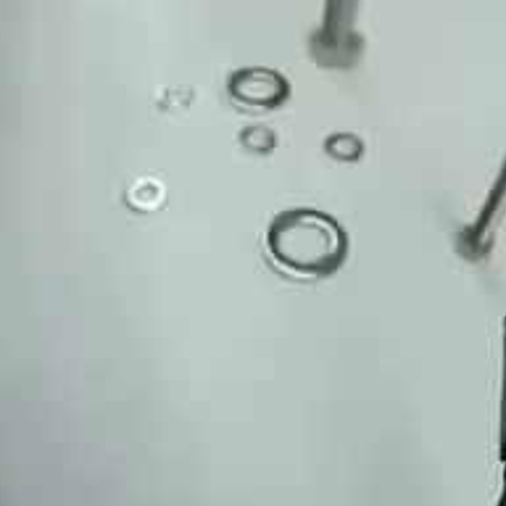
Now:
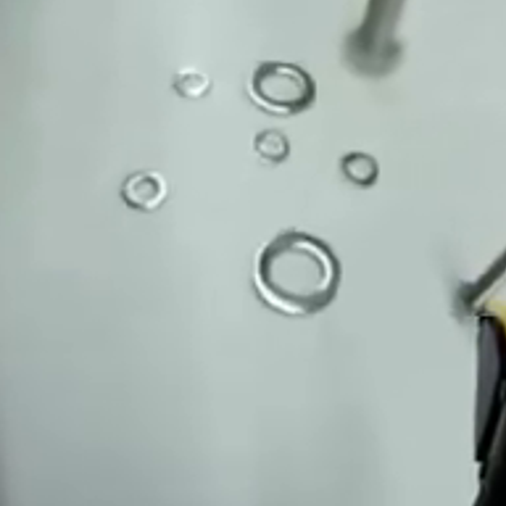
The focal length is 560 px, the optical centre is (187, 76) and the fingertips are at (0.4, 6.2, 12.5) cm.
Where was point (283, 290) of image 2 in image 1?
[294, 259]
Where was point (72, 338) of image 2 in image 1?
[96, 337]
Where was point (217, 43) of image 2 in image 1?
[189, 59]
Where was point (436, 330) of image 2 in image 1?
[442, 270]
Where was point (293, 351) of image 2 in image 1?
[312, 312]
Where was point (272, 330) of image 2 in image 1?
[289, 295]
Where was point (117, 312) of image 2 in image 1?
[137, 305]
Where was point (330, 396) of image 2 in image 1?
[352, 350]
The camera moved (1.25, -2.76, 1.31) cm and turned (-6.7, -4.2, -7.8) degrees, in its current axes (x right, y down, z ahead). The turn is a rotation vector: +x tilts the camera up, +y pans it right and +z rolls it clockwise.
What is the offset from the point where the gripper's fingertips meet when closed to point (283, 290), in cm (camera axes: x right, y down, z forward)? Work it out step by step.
In image 1: (294, 259)
Lens distortion: noticeable, but triangulation still works here
Corrected for the turn = (294, 259) rotated by (6.7, 4.2, 7.8) degrees = (312, 206)
Parallax in y = 206 - 290 = -84 px
Pixels from centre = 206 - 76 = 130 px
Depth = (focal length * move down - pixels from centre * move ahead) / parallax = (560 * (-2.76) - 130 * 1.31) / (-84) = (-1545.6 - 170.3) / (-84) = -1715.9 / (-84) = 20.4 cm
Right of the camera ≈ 3.7 cm
Down from the camera ≈ 8.3 cm
Offset = (right, down, depth) - fingertips = (3.7, 8.3, 20.4) - (0.4, 6.2, 12.5) = (3.3, 2.1, 7.9) cm
Between the fingers? no
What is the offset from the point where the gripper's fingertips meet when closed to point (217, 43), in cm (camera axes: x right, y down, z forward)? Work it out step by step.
In image 1: (189, 59)
Lens distortion: small
Corrected for the turn = (189, 59) rotated by (6.7, 4.2, 7.8) degrees = (237, -4)
Parallax in y = -4 - 43 = -47 px
Pixels from centre = -4 - 76 = -80 px
Depth = (focal length * move down - pixels from centre * move ahead) / parallax = (560 * (-2.76) - (-80) * 1.31) / (-47) = (-1545.6 - (-104.8)) / (-47) = -1440.8 / (-47) = 30.7 cm
Right of the camera = (x - centre x) * depth / focal length = (217 - 187) * 30.7 / 560 = 1.6 cm
Down from the camera = (y - centre y) * depth / focal length = (43 - 76) * 30.7 / 560 = -1.8 cm
Offset = (right, down, depth) - fingertips = (1.6, -1.8, 30.7) - (0.4, 6.2, 12.5) = (1.2, -8.0, 18.2) cm
Between the fingers? no
